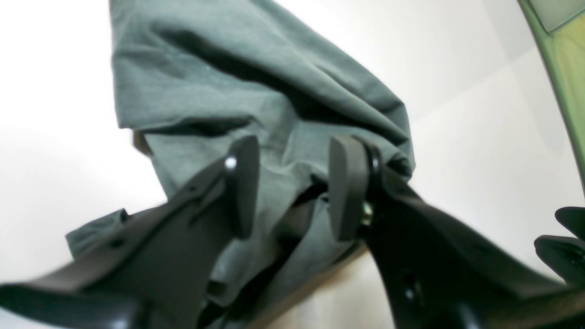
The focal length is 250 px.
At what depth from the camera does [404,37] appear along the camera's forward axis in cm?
32.1

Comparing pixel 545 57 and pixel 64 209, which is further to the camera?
pixel 545 57

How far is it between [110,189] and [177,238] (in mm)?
166

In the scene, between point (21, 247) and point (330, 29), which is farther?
point (330, 29)

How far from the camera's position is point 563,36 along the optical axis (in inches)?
16.78

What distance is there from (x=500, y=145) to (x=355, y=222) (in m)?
0.323

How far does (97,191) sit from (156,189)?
0.042 metres

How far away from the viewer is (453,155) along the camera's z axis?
287 mm

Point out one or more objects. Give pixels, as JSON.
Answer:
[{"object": "crumpled charcoal-grey cotton t-shirt", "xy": [255, 91]}]

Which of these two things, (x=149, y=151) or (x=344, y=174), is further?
(x=149, y=151)

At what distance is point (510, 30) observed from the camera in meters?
0.387

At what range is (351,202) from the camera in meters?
0.087

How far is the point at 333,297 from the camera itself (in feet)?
0.708

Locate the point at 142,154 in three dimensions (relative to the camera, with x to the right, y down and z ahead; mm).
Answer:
(-126, -10, 201)

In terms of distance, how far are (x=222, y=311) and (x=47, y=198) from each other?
0.152m

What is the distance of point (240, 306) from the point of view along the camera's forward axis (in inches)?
7.25

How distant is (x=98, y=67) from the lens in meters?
0.209

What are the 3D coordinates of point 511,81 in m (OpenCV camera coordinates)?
(0.309, -0.123, 0.354)
